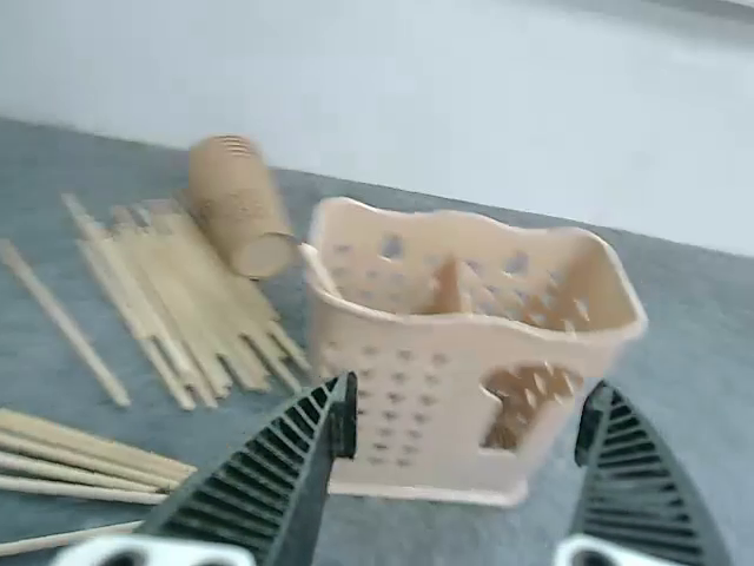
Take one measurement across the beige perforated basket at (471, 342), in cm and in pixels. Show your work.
True size ≈ 17.2 cm
Edge pixels: (456, 501), (479, 215)
Size in pixels = √((479 - 456)² + (501 - 215)²) = 287 px
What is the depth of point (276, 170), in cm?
54.7
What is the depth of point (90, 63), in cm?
51.6
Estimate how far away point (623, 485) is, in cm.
8.9
